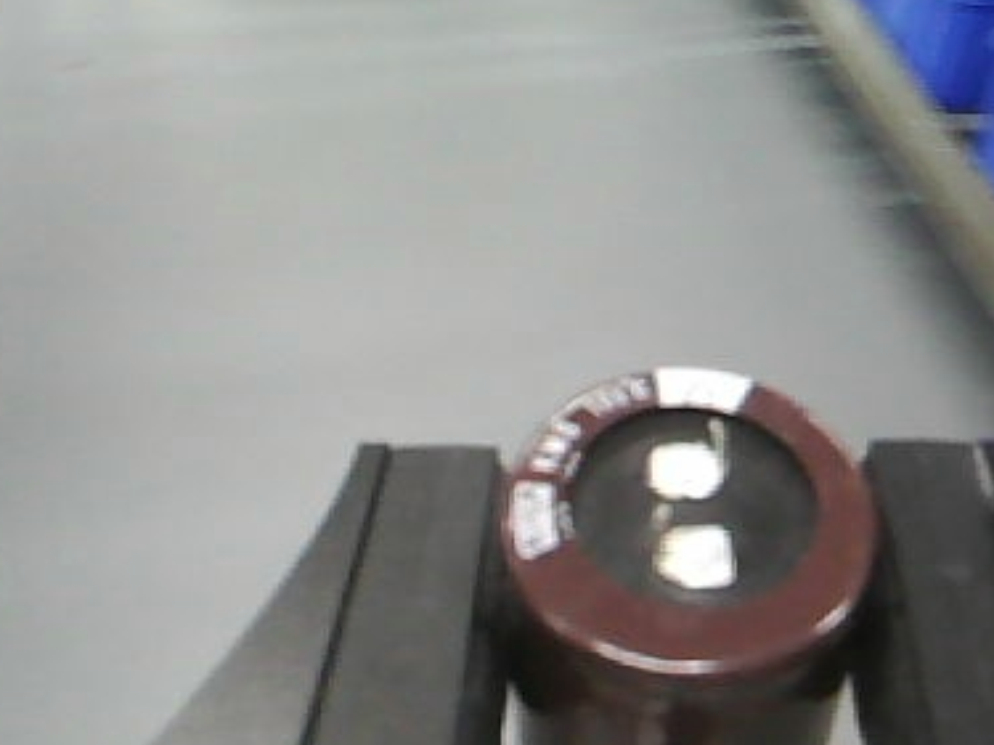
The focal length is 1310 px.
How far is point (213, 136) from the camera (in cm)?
215.2
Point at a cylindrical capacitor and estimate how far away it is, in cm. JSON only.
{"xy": [687, 558], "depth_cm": 10.9}
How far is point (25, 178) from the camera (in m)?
2.017
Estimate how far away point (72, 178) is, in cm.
201.7
